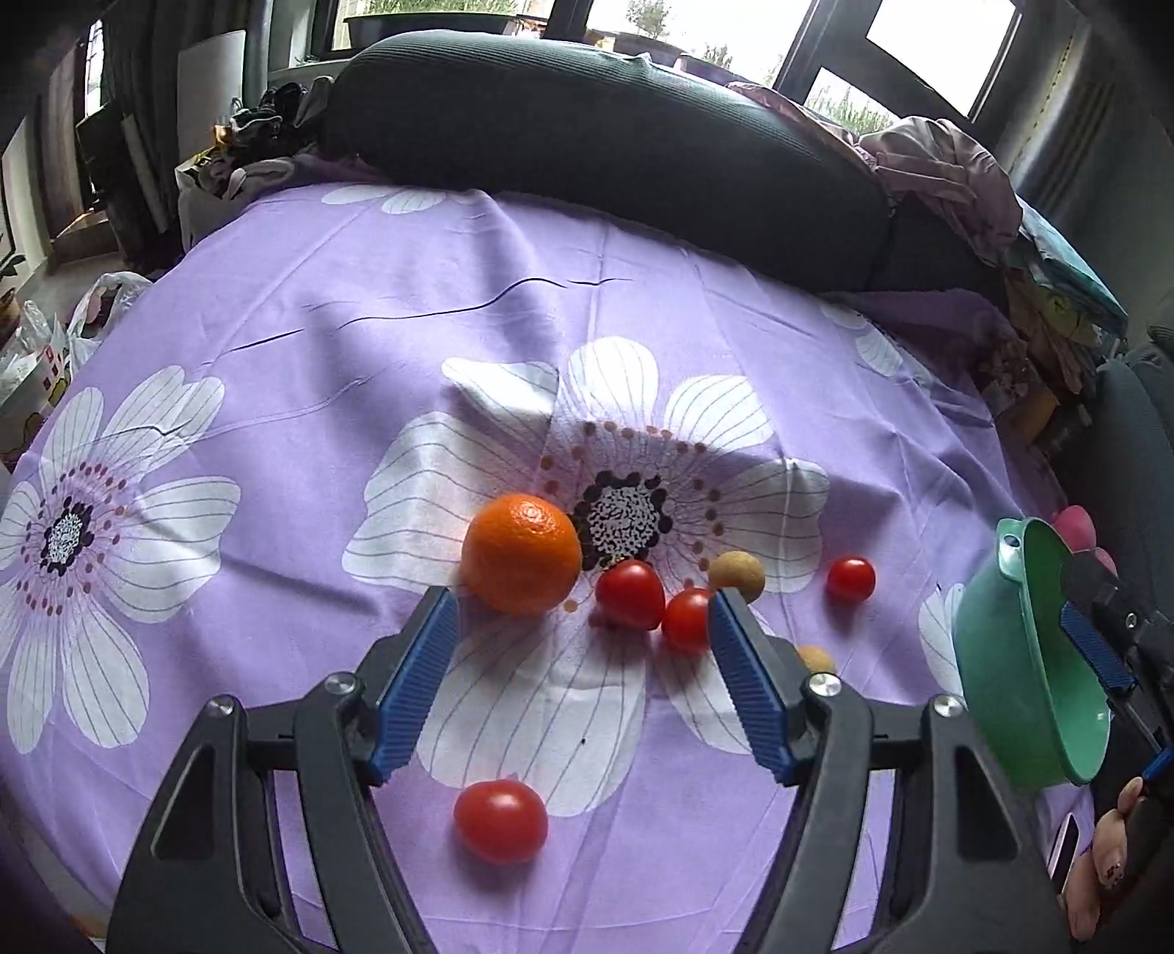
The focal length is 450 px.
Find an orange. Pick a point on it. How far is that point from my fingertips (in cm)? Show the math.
Where the fingertips would meet: pixel (587, 598), depth ~ 13.1 cm
Orange: pixel (519, 555), depth ~ 15.2 cm
Forward = object depth - fingertip depth = 15.2 - 13.1 = 2.1 cm
Right of the fingertips ~ -2.3 cm
Down from the fingertips ~ -0.9 cm
Total distance = sqrt(forward**2 + right**2 + down**2) = sqrt(2.1**2 + (-2.3)**2 + (-0.9)**2) = 3.2 cm
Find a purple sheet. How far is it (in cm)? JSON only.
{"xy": [242, 494], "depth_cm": 16.4}
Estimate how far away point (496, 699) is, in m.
0.15
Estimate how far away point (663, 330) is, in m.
0.30
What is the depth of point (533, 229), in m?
0.37
